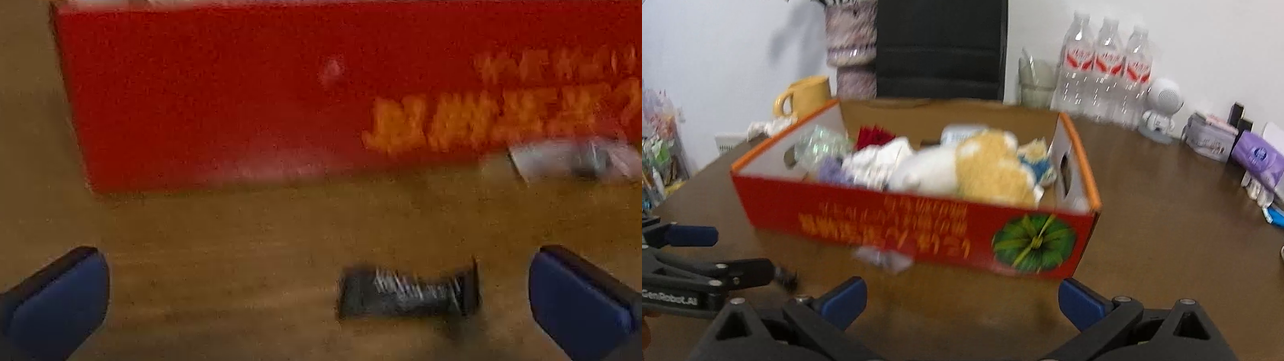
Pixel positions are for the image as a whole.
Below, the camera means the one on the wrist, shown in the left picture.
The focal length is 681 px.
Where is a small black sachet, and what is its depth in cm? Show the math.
Pixel: (410, 289)
Endpoints: (337, 299), (481, 291)
Size in pixels = √((481 - 337)² + (299 - 291)²) = 144 px
True size ≈ 4.0 cm
Distance = focal length × true size / size in pixels = 681 × 4.0 / 144 = 18.9 cm
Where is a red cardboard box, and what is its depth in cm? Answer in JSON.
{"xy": [414, 85], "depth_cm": 19.6}
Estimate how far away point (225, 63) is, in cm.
17.8
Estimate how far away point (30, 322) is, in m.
0.105
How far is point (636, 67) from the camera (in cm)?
21.3
